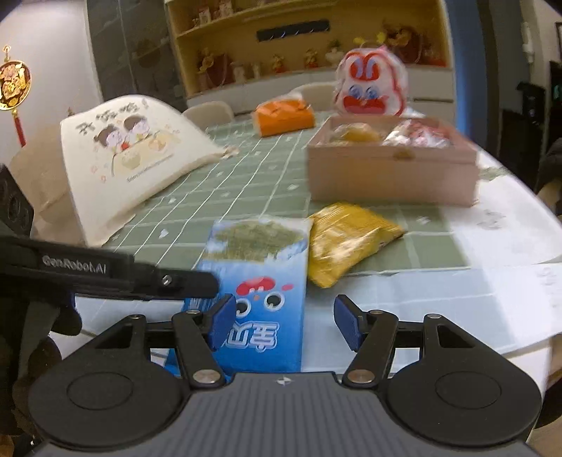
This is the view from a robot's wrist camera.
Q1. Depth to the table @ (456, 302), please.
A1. Its depth is about 156 millimetres.

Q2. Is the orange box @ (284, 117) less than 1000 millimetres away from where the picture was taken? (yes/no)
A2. yes

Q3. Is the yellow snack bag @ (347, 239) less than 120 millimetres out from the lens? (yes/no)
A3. no

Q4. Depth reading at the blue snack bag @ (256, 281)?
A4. Somewhere near 168 millimetres.

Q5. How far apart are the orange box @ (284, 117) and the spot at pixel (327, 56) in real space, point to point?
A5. roughly 1166 millimetres

